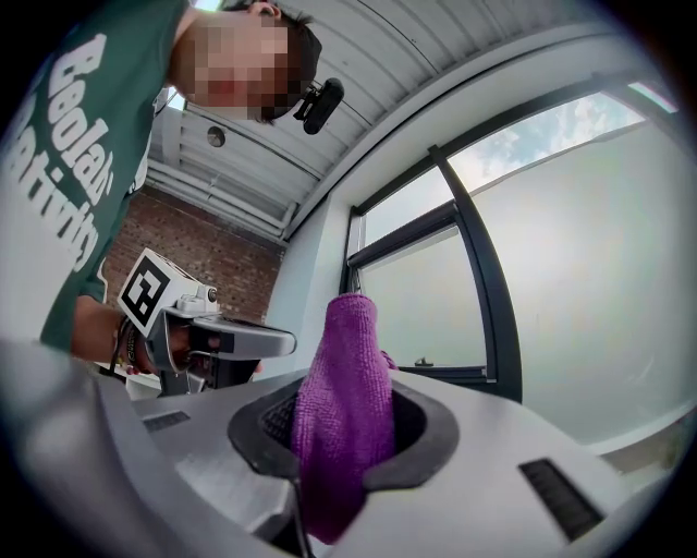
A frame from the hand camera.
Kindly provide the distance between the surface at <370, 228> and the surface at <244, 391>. 143.8 cm
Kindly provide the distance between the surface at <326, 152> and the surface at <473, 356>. 188.7 cm
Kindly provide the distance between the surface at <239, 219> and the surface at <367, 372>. 220.1 cm
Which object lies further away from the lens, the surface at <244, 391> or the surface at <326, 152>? The surface at <326, 152>
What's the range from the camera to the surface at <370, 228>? 137.8 cm
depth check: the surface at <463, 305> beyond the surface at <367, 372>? Yes
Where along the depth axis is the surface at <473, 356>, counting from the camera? 59.4 cm
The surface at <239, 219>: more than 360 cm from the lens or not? No
